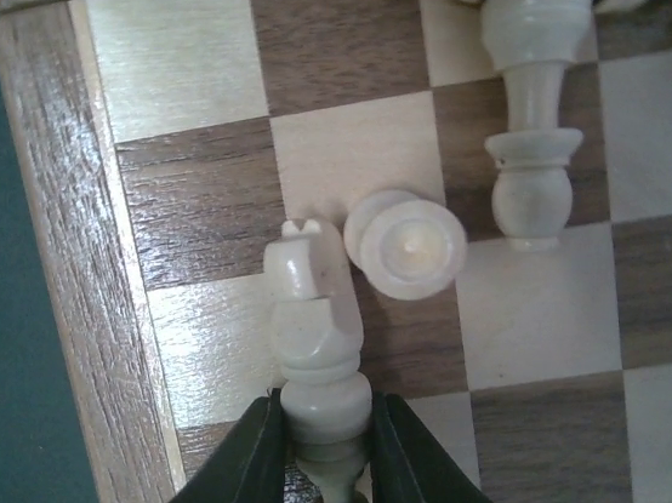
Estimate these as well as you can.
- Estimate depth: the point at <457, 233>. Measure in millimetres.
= 62
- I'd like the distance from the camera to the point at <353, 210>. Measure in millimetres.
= 92
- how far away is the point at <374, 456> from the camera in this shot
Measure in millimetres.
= 87
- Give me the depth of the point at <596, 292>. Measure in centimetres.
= 9.4
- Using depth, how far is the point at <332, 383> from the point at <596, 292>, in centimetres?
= 5.5
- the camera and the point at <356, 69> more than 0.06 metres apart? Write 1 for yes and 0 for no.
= 1
